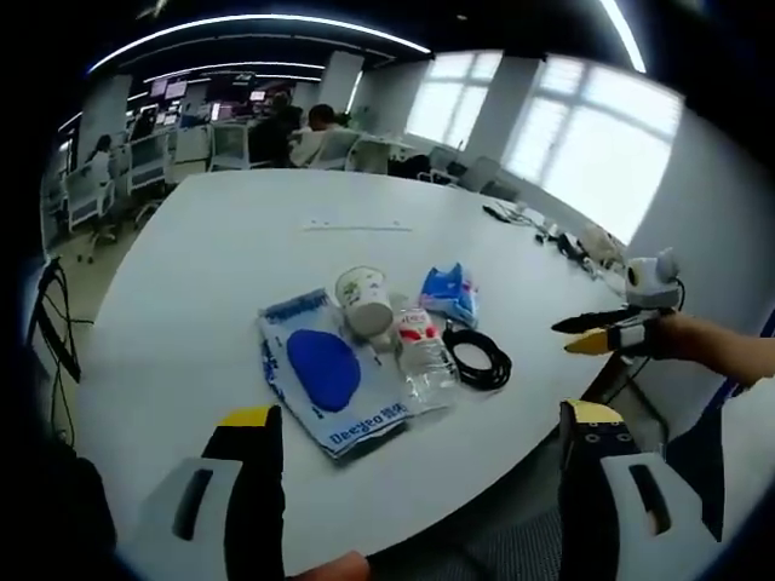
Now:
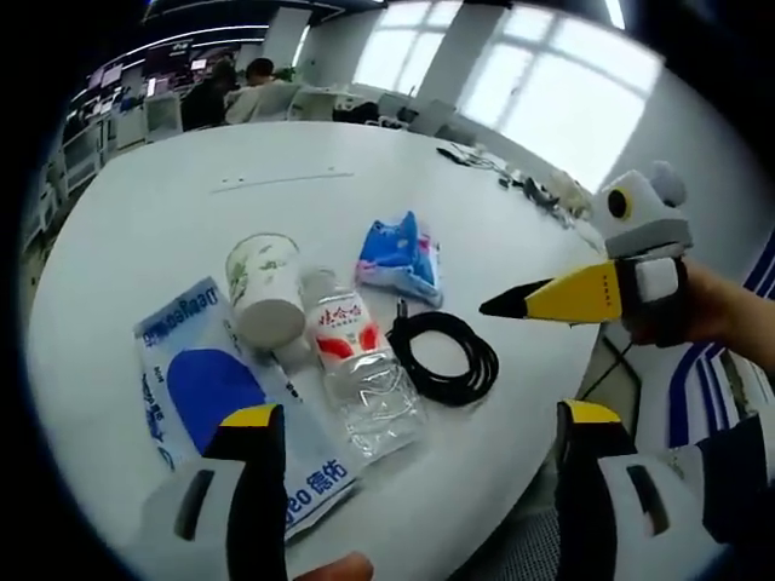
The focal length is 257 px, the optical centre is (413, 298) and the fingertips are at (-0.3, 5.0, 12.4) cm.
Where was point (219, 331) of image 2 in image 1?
[329, 321]
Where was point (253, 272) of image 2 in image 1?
[364, 288]
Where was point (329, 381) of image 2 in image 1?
[403, 359]
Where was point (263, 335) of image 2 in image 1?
[366, 326]
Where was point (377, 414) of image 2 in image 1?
[430, 383]
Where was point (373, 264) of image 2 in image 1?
[431, 296]
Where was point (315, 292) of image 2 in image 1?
[397, 306]
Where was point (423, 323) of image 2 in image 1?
[462, 337]
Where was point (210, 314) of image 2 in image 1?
[321, 311]
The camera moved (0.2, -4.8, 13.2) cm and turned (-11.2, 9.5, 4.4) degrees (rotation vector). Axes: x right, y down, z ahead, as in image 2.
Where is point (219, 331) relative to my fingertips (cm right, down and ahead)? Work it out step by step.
Same point in image 1: (329, 321)
Lens distortion: too large to triangulate
Depth ≈ 17.2 cm
Right of the camera ≈ -16.5 cm
Down from the camera ≈ 2.7 cm
From the fingertips = (right, down, depth) − fingertips = (-16.5, 2.7, 17.2) − (-0.3, 5.0, 12.4) = (-16.2, -2.3, 4.8) cm
If I closed now, would that point be between the fingertips? no
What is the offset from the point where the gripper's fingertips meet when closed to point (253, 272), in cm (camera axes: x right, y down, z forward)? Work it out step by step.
Same point in image 1: (364, 288)
Lens distortion: too large to triangulate
Depth ≈ 16.0 cm
Right of the camera ≈ -11.6 cm
Down from the camera ≈ -1.9 cm
From the fingertips = (right, down, depth) − fingertips = (-11.6, -1.9, 16.0) − (-0.3, 5.0, 12.4) = (-11.3, -6.9, 3.6) cm
If I closed now, would that point be between the fingertips? no
